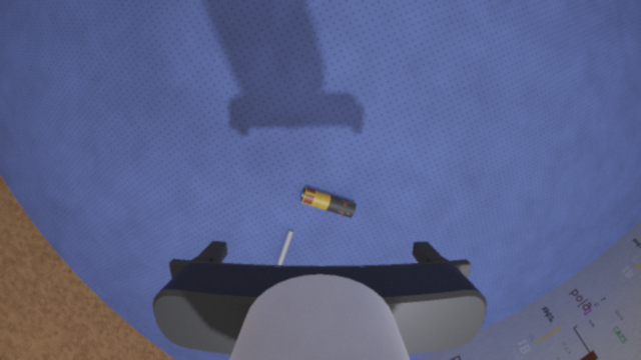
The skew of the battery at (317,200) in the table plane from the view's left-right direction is 21°.
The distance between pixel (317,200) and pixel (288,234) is 3 in.
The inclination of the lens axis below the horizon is 64°.
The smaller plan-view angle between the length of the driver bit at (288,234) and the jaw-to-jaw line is 71°.
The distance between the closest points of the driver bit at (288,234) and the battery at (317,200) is 2 in.
